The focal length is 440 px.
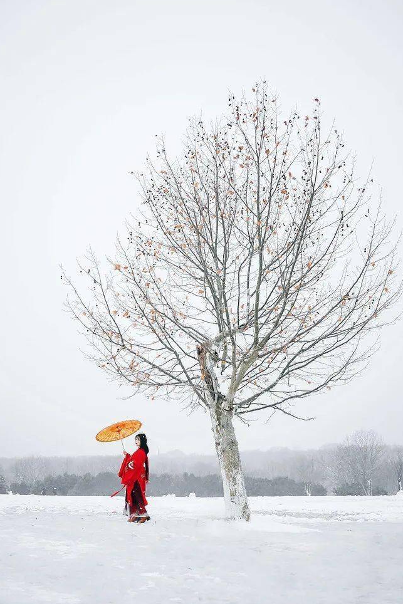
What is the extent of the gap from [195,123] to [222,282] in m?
4.63

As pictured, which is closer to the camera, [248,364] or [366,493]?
[248,364]

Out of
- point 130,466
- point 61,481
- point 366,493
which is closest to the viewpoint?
point 130,466

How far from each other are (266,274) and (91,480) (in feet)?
241

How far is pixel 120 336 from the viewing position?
1112 cm

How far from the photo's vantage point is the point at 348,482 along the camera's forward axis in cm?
7493

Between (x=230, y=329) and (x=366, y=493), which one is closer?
(x=230, y=329)

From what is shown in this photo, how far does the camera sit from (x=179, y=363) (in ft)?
37.4

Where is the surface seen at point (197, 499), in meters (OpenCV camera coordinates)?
(-0.18, 8.35, 18.30)

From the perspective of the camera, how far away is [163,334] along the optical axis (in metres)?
10.9

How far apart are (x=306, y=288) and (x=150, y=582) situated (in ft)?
25.8

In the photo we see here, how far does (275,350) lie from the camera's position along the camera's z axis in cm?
1097

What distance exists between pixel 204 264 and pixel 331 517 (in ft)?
25.5

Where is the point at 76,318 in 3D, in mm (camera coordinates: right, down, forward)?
(-3303, 437, 11570)

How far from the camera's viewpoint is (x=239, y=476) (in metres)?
10.7

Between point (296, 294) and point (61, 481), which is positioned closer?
point (296, 294)

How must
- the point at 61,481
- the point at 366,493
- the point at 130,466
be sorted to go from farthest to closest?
the point at 61,481 → the point at 366,493 → the point at 130,466

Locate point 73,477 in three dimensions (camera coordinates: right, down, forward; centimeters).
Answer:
(-2325, 3179, 7825)

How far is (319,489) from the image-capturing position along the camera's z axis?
77043 mm

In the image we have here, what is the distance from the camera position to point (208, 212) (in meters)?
11.7

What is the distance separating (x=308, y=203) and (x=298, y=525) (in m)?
7.60

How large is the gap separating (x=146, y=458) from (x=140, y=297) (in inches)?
157

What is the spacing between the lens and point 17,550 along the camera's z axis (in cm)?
645
